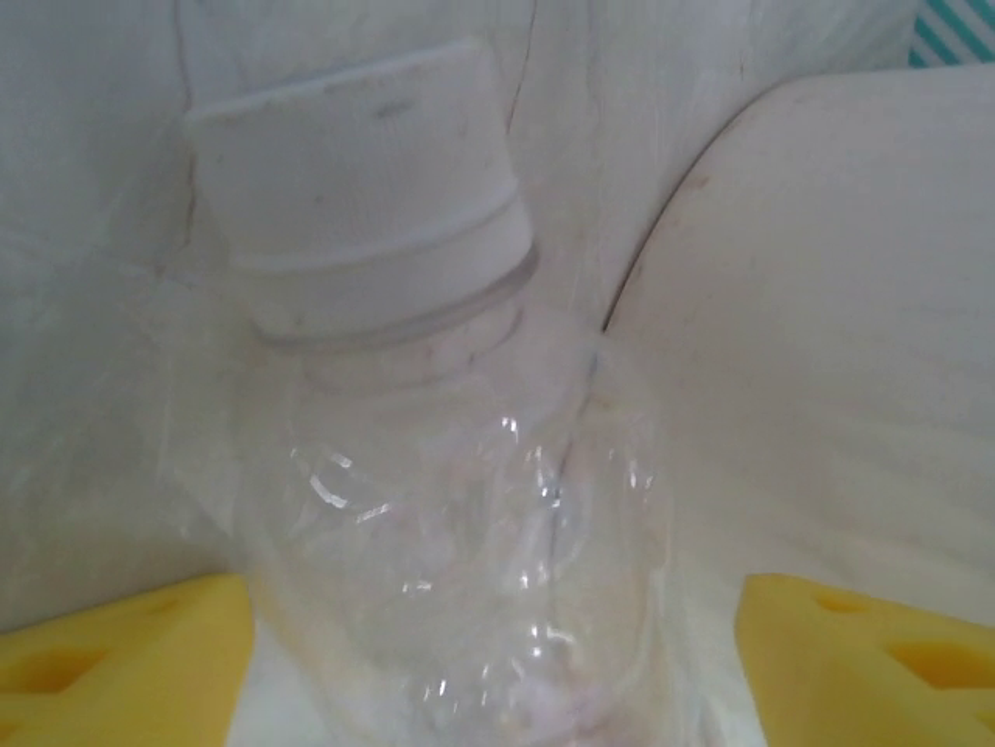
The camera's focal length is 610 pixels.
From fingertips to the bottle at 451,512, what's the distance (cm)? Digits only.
3.2
